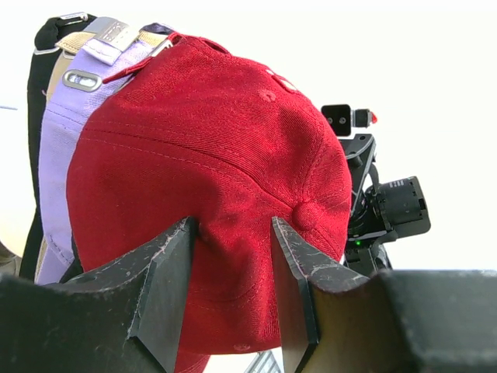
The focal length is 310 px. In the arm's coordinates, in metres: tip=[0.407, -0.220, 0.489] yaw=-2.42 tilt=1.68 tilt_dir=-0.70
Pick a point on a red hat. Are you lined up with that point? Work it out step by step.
Red hat: pixel (210, 137)
Going straight down, the gripper lands at: (231, 223)
Error right in the picture ≈ -0.037 m
Error up in the picture ≈ 0.015 m
Picture right, in the arm's axes = (cos(yaw), sin(yaw)) = (cos(-2.42), sin(-2.42)) = (-0.751, -0.661)
Picture up, in the arm's axes = (-sin(yaw), cos(yaw)) = (0.661, -0.751)
Move = error right × picture right + error up × picture up = -0.037 × (-0.751, -0.661) + 0.015 × (0.661, -0.751) = (0.038, 0.013) m
Goal = tip + move = (0.407, -0.220) + (0.038, 0.013) = (0.445, -0.207) m
Length of the move = √(0.038² + 0.013²) = 0.040 m
Lined up (within 0.02 m)? 0.040 ≥ 0.02, so no
